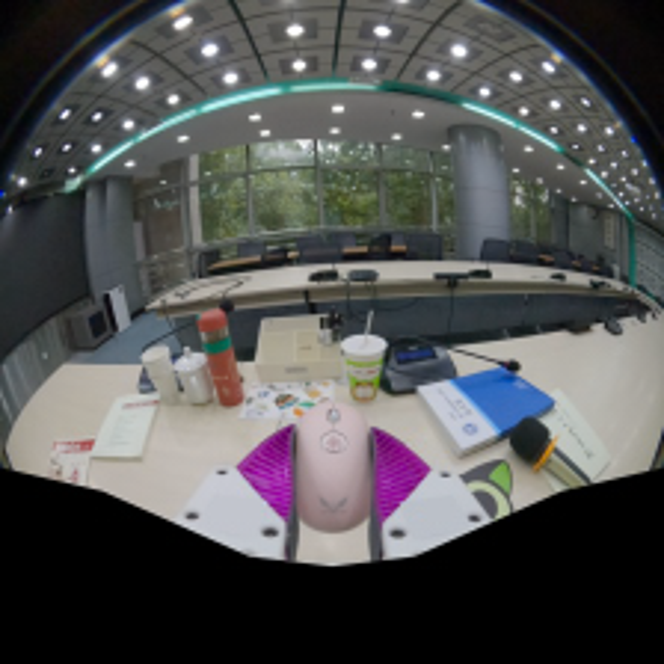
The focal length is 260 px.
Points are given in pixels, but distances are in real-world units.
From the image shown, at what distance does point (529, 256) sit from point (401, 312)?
10.700 feet

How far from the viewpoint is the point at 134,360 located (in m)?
2.277

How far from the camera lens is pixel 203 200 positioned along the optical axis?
4.307 metres

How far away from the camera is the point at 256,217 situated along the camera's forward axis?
4.684 meters

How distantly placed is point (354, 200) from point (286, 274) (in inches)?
145.09

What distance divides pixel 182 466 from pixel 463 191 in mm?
4516

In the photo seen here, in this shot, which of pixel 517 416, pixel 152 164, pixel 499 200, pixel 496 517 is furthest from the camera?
pixel 152 164

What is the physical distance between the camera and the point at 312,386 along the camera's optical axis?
62.1 cm

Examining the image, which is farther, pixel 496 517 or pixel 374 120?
pixel 374 120

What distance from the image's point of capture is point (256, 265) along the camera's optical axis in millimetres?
3161

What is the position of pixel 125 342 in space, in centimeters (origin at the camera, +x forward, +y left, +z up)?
(277.2, 290.8, -15.8)

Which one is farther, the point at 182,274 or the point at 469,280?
the point at 182,274

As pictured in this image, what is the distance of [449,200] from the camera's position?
5.054 meters

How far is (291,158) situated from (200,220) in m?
2.247

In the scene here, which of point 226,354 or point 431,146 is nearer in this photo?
point 226,354

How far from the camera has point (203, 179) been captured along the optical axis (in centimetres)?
411.6

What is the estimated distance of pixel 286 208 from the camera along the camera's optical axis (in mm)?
4723

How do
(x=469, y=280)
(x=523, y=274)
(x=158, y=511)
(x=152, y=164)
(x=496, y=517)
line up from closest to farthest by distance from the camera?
1. (x=496, y=517)
2. (x=158, y=511)
3. (x=469, y=280)
4. (x=523, y=274)
5. (x=152, y=164)

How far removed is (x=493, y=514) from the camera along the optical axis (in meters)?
0.250

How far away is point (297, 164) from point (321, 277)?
159.64 inches

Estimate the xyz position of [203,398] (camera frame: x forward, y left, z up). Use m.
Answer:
(0.546, 0.306, -0.160)

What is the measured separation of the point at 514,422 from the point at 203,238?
5.593 metres

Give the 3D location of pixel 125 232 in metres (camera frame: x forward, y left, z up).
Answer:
(3.602, 4.127, 1.967)
